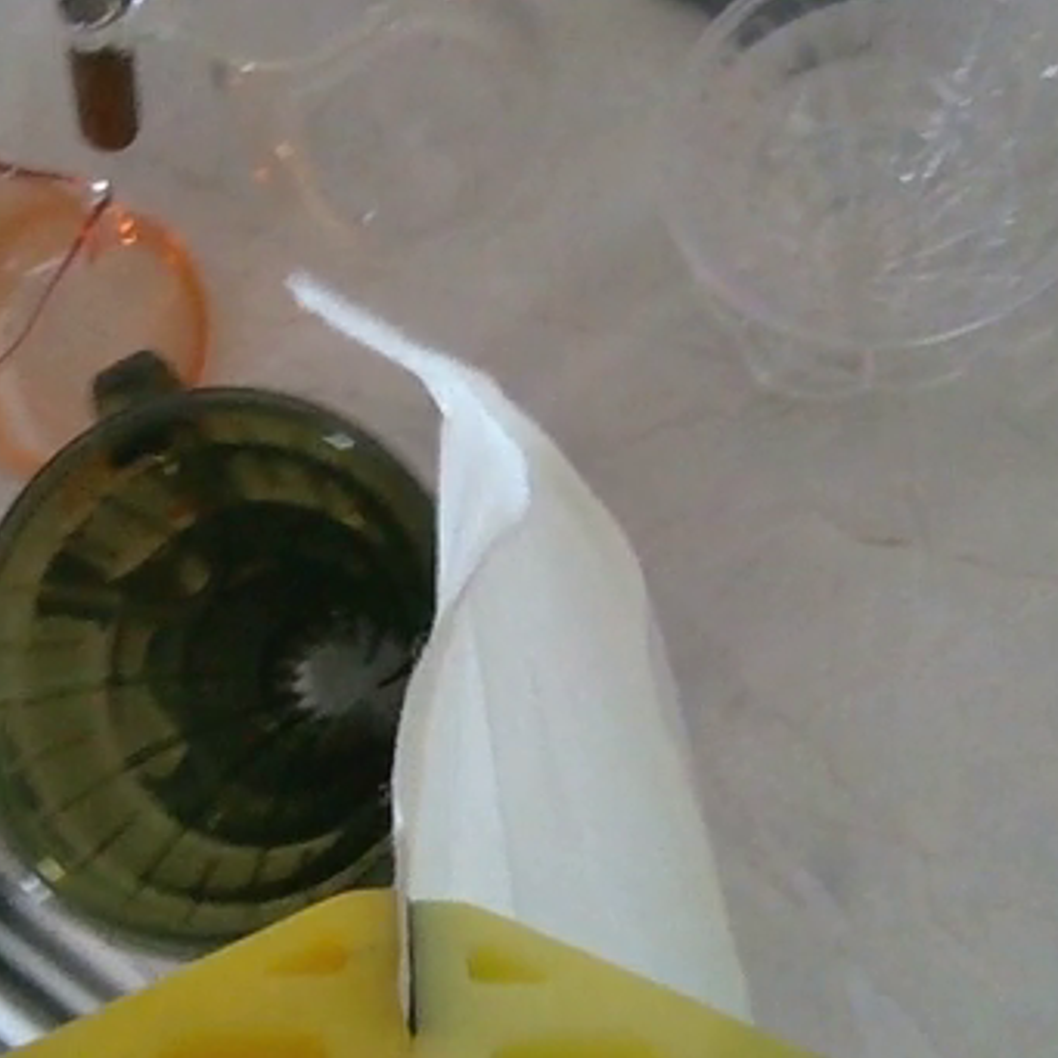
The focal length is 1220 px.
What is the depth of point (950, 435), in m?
0.358
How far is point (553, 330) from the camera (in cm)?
39.8
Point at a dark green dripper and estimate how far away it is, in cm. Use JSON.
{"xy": [200, 656], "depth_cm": 28.4}
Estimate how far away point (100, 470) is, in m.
0.245
